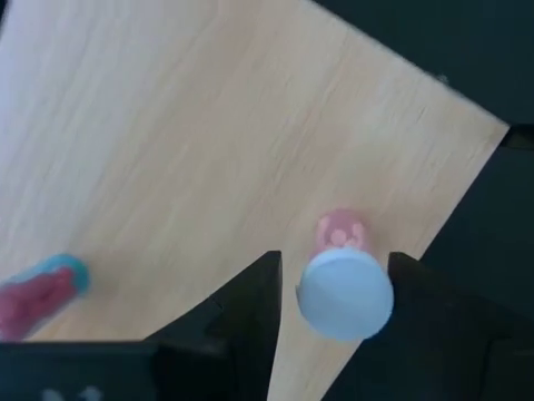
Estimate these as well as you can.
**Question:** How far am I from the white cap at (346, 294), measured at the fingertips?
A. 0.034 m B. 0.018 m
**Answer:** B. 0.018 m

